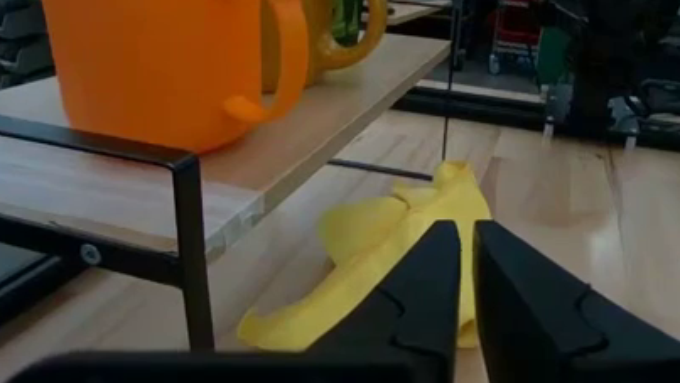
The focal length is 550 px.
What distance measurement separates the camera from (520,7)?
3.58 m

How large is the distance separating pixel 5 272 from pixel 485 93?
643 millimetres

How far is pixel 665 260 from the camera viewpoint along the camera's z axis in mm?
432

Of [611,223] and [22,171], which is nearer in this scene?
[22,171]

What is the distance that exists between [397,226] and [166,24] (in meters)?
0.24

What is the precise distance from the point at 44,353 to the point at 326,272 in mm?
181

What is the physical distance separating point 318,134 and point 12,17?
2.94m

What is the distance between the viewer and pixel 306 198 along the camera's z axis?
0.54m

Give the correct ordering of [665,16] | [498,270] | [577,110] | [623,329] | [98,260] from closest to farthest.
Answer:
[623,329], [498,270], [98,260], [665,16], [577,110]

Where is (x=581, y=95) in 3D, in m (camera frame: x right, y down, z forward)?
(0.315, -0.125, 0.671)

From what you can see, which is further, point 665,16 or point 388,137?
point 388,137

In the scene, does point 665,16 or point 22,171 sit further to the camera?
point 665,16

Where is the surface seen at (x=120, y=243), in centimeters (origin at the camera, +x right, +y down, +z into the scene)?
(-6.9, 1.6, 18.9)

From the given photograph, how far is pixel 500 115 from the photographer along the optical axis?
0.74 m

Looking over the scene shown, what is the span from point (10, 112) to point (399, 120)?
1.719ft

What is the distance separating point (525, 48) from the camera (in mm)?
3659

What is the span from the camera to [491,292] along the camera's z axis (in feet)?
0.28

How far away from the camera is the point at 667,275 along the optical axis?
41.2 cm

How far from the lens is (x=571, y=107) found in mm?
683

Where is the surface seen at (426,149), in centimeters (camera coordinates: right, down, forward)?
(10.6, -5.2, 65.8)

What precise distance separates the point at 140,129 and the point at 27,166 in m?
0.05

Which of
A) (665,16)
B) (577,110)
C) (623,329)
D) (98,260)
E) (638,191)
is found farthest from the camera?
(577,110)

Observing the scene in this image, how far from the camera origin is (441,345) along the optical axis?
0.06 metres
